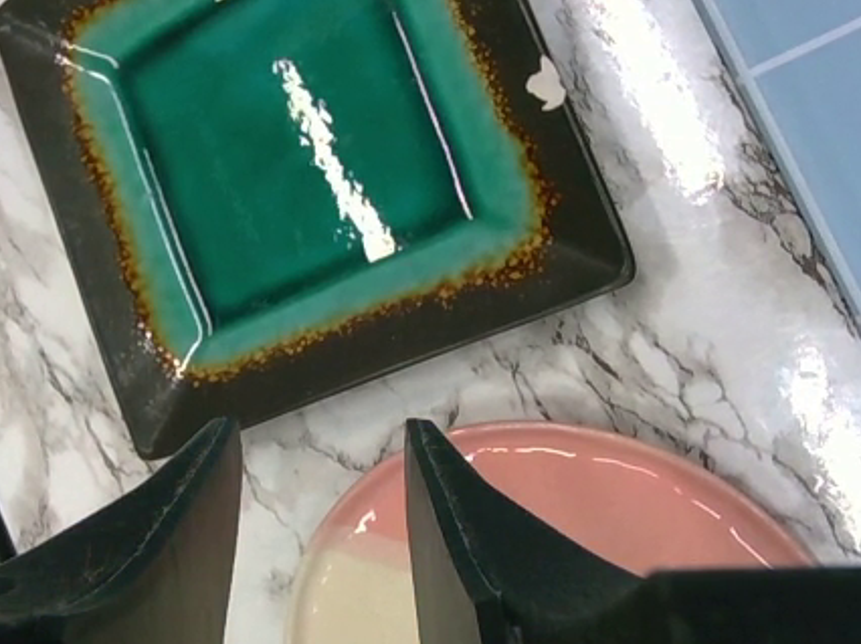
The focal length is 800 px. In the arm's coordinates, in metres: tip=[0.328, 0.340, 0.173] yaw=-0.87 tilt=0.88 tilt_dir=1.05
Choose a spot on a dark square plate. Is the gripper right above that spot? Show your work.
Dark square plate: at (318, 170)
Spot straight below the gripper: (498, 364)
Offset right in the picture ≈ -0.066 m
Offset up in the picture ≈ 0.072 m
Picture right, in the arm's axes = (cos(yaw), sin(yaw)) = (cos(-0.87), sin(-0.87)) = (0.645, -0.764)
Picture up, in the arm's axes = (-sin(yaw), cos(yaw)) = (0.764, 0.645)
Move = offset right × picture right + offset up × picture up = -0.066 × (0.645, -0.764) + 0.072 × (0.764, 0.645) = (0.012, 0.097) m
Target = tip + move = (0.328, 0.340) + (0.012, 0.097) = (0.340, 0.437) m
Length of the move = √(0.012² + 0.097²) = 0.098 m
Lined up (within 0.02 m)? 0.098 ≥ 0.02, so no
